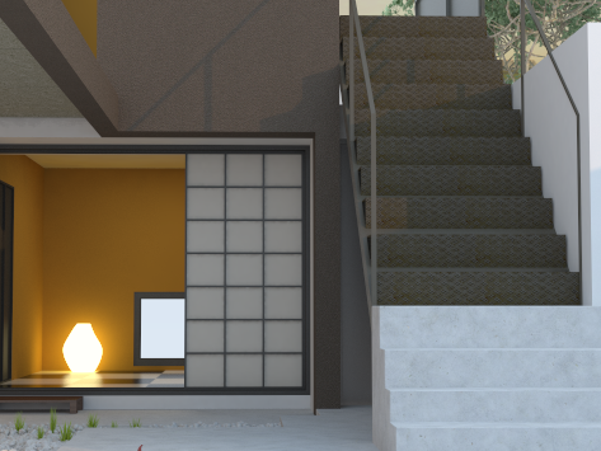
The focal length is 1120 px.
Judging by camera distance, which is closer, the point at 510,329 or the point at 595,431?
the point at 595,431

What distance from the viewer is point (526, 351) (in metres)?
5.54

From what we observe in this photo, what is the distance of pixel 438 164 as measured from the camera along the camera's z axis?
7.14 metres

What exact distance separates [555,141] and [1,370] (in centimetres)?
521

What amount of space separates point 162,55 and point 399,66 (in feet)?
5.59

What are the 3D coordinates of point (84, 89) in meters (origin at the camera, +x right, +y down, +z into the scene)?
(-1.25, -0.79, 6.47)

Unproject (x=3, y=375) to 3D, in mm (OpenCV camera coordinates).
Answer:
(-2526, 1274, 9461)

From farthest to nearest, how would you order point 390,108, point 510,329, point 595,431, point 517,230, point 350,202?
point 350,202, point 390,108, point 517,230, point 510,329, point 595,431

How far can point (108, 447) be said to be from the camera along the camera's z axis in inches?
227

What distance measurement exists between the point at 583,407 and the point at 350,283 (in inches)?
129

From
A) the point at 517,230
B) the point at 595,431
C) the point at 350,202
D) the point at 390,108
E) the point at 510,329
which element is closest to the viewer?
the point at 595,431

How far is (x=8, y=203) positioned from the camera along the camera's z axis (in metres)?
9.77

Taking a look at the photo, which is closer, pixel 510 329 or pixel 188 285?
pixel 510 329

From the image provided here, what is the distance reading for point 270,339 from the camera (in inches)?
344

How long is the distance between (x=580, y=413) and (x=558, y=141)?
1871 mm

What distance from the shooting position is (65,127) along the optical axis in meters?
8.31

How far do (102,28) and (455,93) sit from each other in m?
2.56

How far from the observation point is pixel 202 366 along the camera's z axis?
8703 mm

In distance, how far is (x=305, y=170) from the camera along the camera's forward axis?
8740 millimetres

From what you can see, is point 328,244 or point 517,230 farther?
point 328,244

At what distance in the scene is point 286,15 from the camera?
813 centimetres

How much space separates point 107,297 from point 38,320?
724 mm

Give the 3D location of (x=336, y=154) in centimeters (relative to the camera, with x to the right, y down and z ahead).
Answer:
(25, -51, 808)
